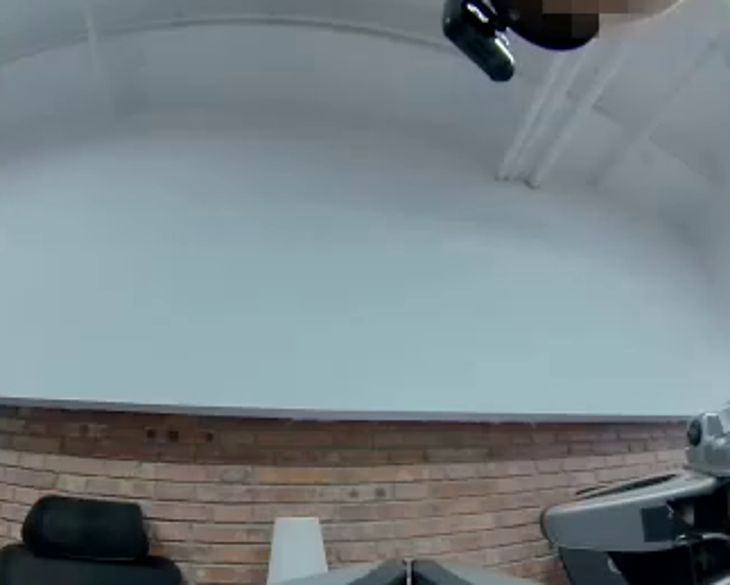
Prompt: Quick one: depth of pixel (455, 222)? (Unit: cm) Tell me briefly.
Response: Around 156.1 centimetres.

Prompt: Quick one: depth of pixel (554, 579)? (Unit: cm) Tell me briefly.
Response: Around 76.2 centimetres.

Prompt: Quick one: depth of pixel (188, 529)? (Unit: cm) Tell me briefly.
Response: Around 78.1 centimetres.

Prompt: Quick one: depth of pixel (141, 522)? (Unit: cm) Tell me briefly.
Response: Around 71.4 centimetres.

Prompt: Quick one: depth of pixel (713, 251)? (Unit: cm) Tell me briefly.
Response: Around 194.3 centimetres.

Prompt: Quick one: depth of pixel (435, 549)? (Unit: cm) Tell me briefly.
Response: Around 81.6 centimetres.

